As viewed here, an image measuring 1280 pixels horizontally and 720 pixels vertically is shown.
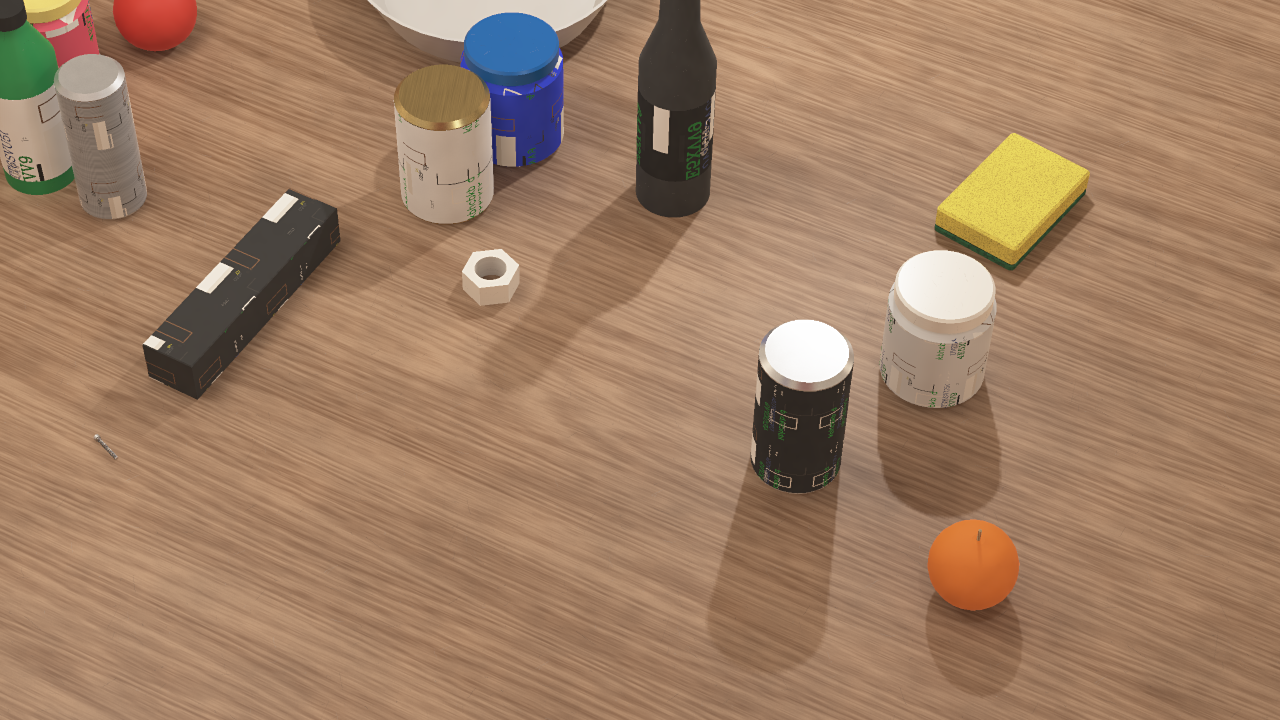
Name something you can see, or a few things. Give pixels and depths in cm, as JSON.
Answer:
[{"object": "jar", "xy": [938, 329], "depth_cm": 173.0}]

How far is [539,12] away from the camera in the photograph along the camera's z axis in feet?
6.83

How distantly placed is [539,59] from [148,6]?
349 millimetres

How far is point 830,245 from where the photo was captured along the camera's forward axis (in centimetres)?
190.7

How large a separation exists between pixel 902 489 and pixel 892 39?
0.49m

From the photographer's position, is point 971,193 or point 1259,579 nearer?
point 1259,579

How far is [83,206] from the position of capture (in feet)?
6.26

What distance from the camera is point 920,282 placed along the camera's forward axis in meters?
1.75

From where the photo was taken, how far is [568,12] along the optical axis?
208.1 cm

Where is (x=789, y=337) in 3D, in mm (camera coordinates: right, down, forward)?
(104, -16, 1677)

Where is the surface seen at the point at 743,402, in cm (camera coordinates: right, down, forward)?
(7.7, 3.2, 179.7)

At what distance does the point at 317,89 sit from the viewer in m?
2.02

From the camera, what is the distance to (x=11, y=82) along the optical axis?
1839 mm

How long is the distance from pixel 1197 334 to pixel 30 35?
3.019ft

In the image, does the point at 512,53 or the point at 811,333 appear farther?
the point at 512,53

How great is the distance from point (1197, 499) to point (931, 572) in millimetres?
225

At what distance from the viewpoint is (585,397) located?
5.898 feet
